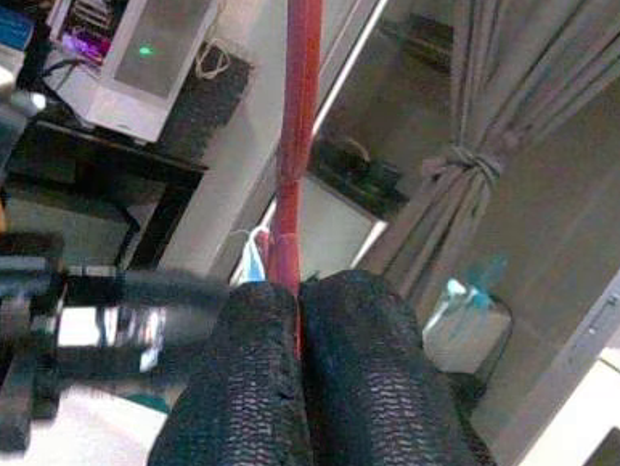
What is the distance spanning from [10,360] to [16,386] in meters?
0.010

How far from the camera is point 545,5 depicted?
4.014 feet

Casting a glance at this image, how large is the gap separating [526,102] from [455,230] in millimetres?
273

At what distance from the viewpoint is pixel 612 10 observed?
1.179m

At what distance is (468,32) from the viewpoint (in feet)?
4.290

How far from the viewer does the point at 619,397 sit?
35.12 inches

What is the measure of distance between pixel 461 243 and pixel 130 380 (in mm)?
1139

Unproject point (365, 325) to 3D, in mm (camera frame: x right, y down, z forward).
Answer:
(7, 11, 80)

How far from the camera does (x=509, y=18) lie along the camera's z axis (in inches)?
50.14

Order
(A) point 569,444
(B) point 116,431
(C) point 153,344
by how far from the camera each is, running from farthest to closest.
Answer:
(A) point 569,444 → (B) point 116,431 → (C) point 153,344

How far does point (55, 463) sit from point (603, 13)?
3.797ft

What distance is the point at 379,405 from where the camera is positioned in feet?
0.214

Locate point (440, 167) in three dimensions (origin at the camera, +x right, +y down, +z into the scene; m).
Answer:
(0.257, -0.129, 1.310)

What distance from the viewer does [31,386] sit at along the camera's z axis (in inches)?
7.57

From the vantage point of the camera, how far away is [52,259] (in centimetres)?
21.0

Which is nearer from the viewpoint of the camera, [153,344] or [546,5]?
[153,344]

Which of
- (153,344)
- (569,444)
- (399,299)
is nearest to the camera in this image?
(399,299)

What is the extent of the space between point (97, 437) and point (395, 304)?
1.477 feet

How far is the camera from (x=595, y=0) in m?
1.188

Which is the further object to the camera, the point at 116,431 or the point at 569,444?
the point at 569,444

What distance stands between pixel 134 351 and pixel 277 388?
6.02 inches

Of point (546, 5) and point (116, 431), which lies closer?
point (116, 431)

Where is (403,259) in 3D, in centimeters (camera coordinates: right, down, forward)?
(18.6, 5.4, 131.8)
